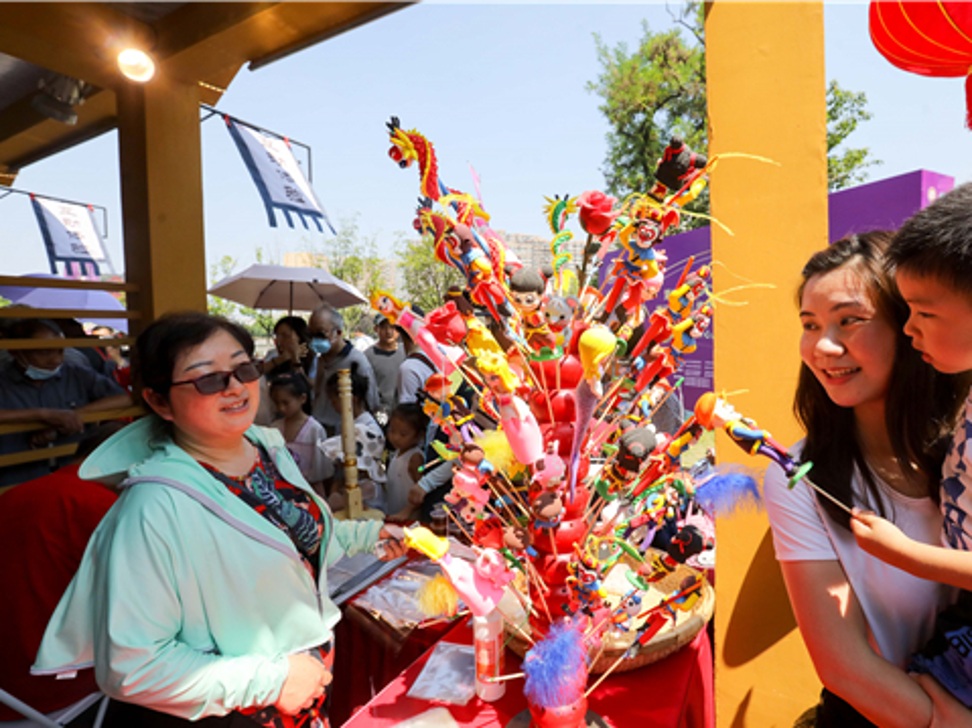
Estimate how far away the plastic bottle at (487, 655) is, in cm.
127.5
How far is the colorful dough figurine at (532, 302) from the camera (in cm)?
108.6
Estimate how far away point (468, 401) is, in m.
1.189
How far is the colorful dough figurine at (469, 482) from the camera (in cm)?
108.7
